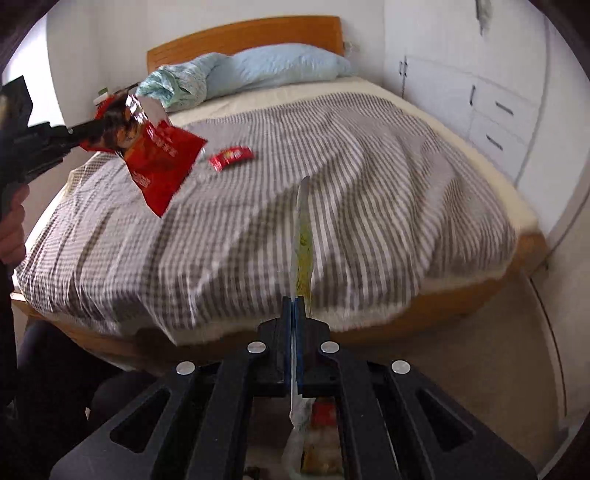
From the viewpoint of this photo, the spot at pixel (367, 109) is 26 inches away.
By my estimate, the spot at pixel (338, 235) is 12 inches from the camera.
In this image, the depth of the spot at pixel (121, 216) is roughly 14 inches.
Measured from the camera, the spot at pixel (409, 316) is 16 inches away.
